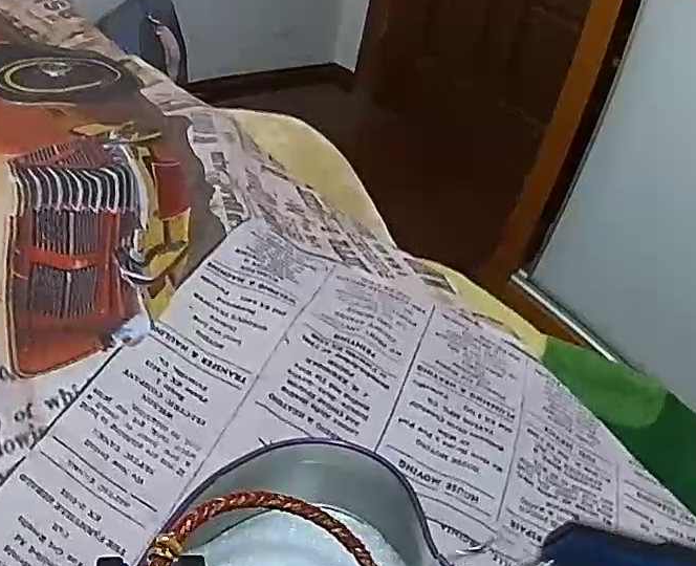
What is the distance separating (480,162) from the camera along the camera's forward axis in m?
1.959

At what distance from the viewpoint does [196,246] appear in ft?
0.890

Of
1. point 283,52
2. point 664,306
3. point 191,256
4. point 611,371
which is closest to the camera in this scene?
point 191,256

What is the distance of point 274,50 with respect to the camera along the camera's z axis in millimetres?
1970

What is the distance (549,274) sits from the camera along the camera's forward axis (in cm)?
126.8

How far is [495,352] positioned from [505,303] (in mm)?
1079

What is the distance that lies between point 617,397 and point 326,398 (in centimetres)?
14.2

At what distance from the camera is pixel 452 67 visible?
1.917 m

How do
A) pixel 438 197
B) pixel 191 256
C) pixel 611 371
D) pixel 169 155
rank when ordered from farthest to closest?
pixel 438 197, pixel 169 155, pixel 611 371, pixel 191 256

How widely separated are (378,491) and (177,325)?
10.4 cm

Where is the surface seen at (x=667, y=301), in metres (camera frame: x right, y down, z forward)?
(0.606, 0.003, 1.108)

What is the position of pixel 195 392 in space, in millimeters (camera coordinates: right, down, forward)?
(-50, 36, 206)

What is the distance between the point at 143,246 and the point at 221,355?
78 mm

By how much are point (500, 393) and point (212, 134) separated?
241mm

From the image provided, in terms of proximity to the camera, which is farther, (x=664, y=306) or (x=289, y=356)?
(x=664, y=306)

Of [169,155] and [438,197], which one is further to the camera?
[438,197]

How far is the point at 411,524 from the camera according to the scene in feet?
0.499

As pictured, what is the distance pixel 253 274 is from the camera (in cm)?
25.8

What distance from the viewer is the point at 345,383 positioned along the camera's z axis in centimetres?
22.4

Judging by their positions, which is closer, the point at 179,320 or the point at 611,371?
the point at 179,320

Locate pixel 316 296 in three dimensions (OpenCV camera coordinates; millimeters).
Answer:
(-13, 5, 261)

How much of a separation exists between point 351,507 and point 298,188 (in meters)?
0.252

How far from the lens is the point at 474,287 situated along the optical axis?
1.082ft
